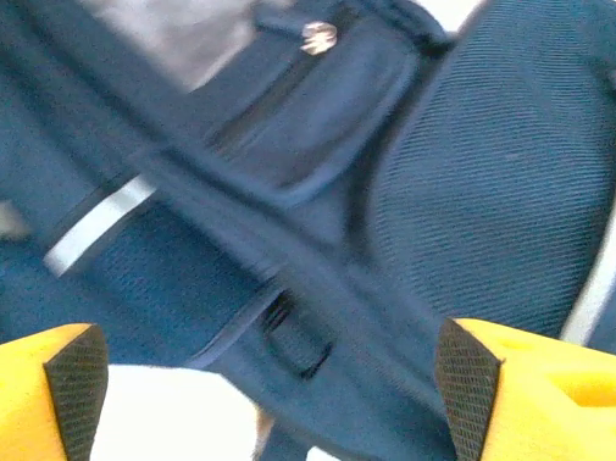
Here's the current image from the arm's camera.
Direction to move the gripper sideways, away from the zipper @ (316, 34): left.
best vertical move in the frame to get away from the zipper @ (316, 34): down
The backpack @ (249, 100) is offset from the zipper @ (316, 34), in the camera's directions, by 3.1 centimetres to the left, 3.4 centimetres down and 2.1 centimetres back.
